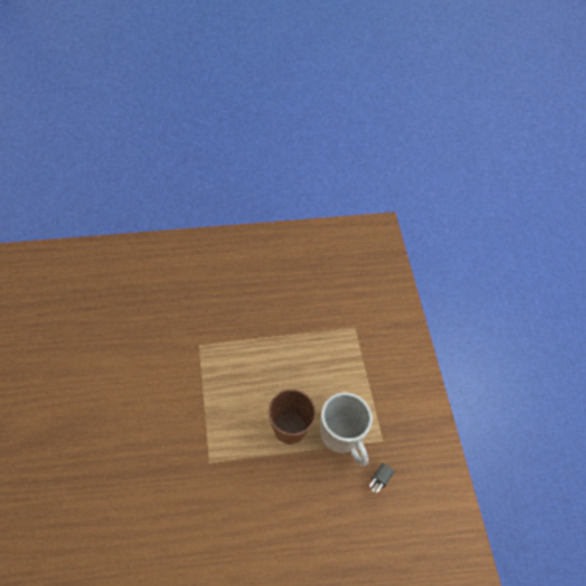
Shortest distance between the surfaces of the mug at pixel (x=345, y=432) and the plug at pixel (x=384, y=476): 22 millimeters
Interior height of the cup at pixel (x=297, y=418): 75 millimeters
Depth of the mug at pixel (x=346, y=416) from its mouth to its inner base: 78 millimeters
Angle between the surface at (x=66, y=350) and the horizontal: 0°
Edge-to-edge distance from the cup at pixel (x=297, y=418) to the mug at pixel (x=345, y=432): 8 millimeters
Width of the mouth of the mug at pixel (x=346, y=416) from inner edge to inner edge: 71 millimeters
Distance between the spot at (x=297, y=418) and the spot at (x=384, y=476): 167 millimeters
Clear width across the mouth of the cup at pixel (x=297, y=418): 70 millimeters
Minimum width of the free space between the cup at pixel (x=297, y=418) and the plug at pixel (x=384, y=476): 121 millimeters
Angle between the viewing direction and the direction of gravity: 31°
